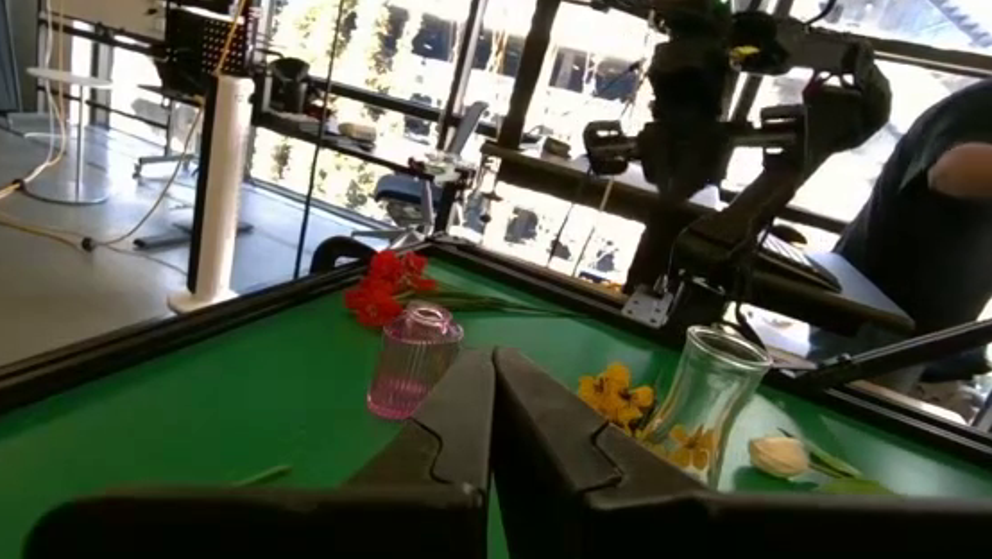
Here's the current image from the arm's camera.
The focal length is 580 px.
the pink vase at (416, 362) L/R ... left
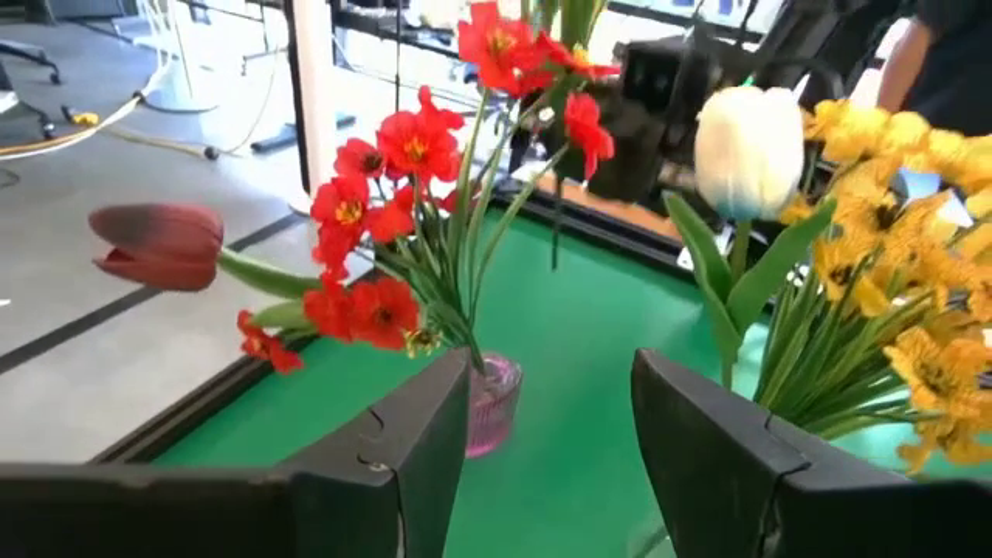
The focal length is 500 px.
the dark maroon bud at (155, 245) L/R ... left
